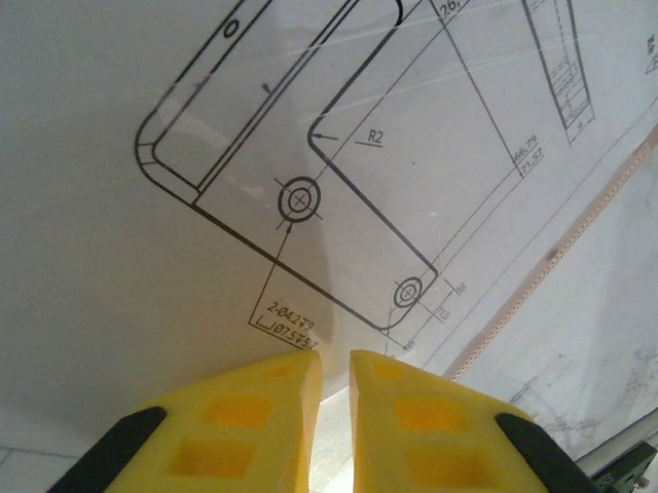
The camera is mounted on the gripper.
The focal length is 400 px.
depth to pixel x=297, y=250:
7.8 cm
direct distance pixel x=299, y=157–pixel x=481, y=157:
4.6 cm
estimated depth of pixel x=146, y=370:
7.3 cm
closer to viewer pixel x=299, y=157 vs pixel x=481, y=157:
Pixel x=299, y=157
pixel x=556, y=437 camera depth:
21.2 cm
